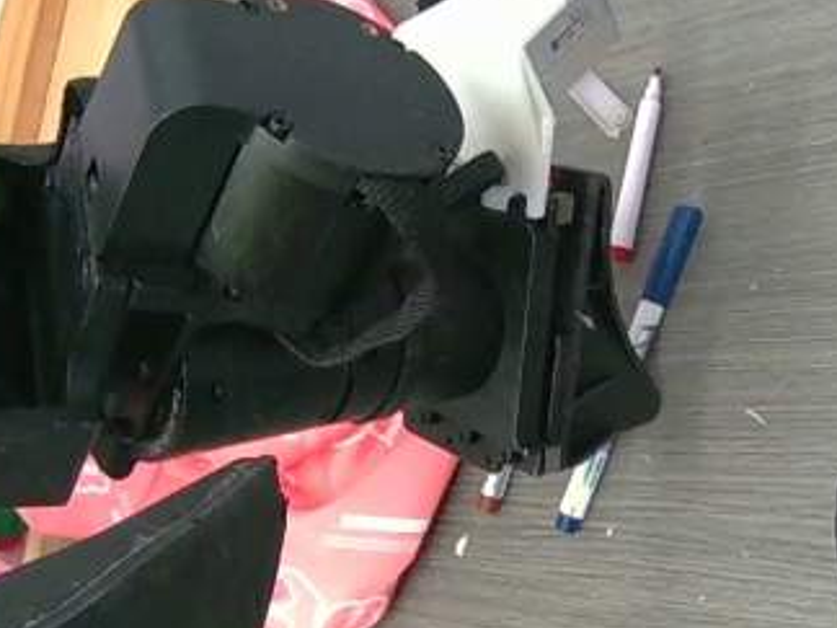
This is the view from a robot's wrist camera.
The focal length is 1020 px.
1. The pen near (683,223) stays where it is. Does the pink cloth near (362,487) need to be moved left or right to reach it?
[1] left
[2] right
2
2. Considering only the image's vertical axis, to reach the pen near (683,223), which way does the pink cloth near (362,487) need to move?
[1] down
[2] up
2
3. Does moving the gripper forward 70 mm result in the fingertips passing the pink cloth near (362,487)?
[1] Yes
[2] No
2
